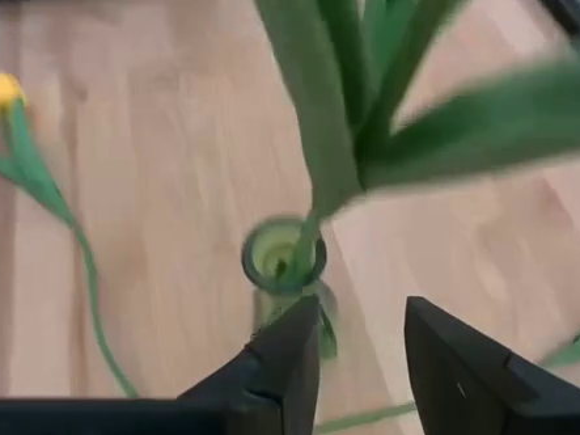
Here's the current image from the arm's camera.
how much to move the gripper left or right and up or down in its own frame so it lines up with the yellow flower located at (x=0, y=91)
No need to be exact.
You'd move 27 centimeters left and 5 centimeters up.
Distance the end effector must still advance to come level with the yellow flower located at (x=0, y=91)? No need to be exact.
That'd be 26 centimeters.
